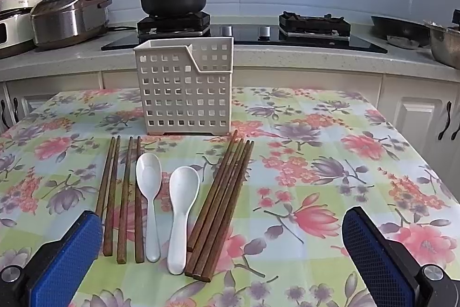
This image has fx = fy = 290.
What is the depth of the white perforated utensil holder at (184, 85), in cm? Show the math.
Actual span ≈ 14.4 cm
Edge pixels: (139, 86), (232, 86)
Span in the image = 232 - 139 = 93 px
Distance from the camera = focal length · actual span / span in the image = 290 · 14.4 / 93 = 44.9 cm
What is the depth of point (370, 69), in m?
0.63
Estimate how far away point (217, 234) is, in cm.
27.0
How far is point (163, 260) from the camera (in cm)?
24.8
